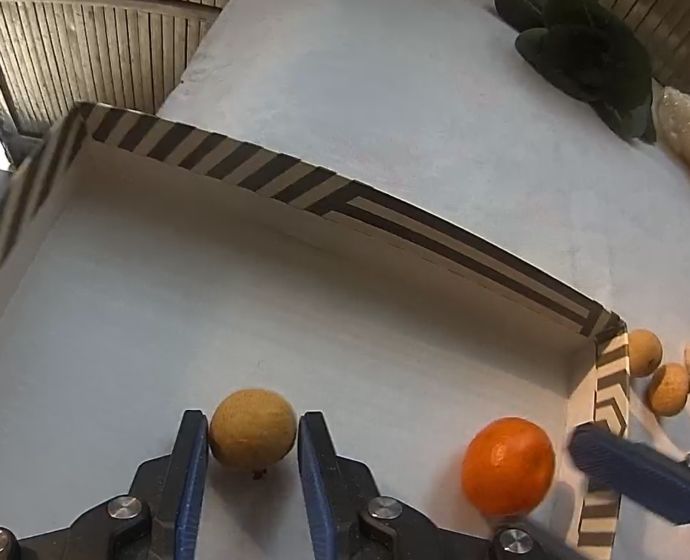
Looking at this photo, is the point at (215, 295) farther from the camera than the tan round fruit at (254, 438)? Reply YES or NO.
YES

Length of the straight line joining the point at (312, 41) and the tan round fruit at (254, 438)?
~21.8 centimetres

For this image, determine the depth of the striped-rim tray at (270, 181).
~14.2 centimetres

